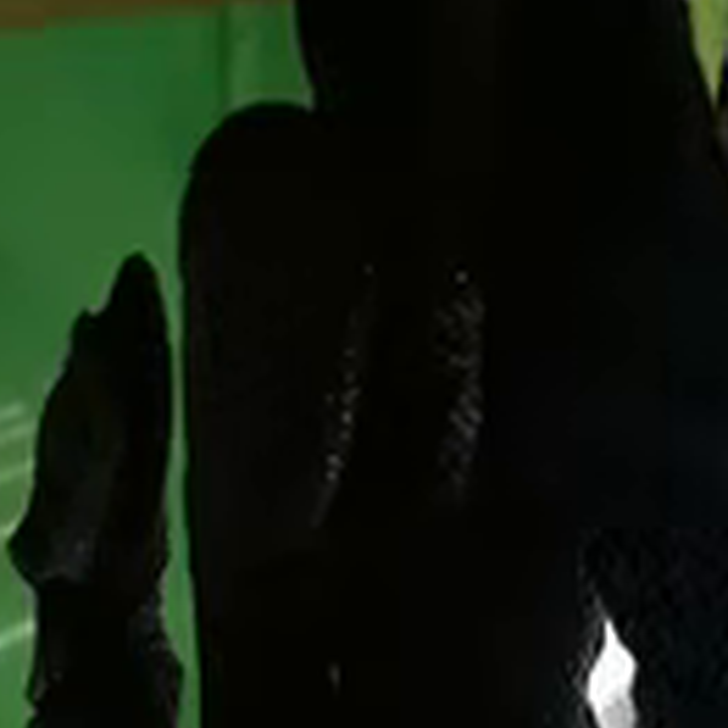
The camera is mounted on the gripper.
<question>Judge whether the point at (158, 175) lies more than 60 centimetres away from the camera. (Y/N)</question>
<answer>Y.</answer>
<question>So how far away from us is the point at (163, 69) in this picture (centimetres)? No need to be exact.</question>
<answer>119 centimetres.</answer>
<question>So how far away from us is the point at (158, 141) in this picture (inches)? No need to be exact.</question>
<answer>47 inches.</answer>
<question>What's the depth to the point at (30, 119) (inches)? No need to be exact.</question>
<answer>42 inches.</answer>
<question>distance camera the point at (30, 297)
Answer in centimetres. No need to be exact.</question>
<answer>108 centimetres.</answer>
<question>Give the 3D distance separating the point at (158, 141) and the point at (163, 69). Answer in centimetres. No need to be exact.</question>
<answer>8 centimetres.</answer>
